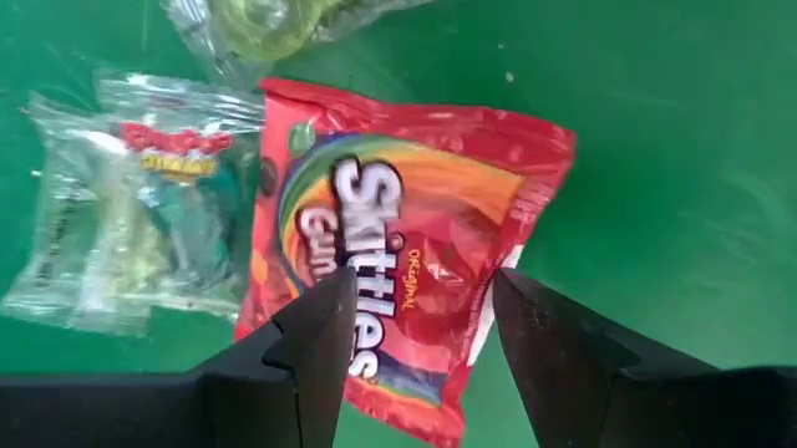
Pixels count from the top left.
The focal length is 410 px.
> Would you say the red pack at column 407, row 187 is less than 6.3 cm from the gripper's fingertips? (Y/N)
Y.
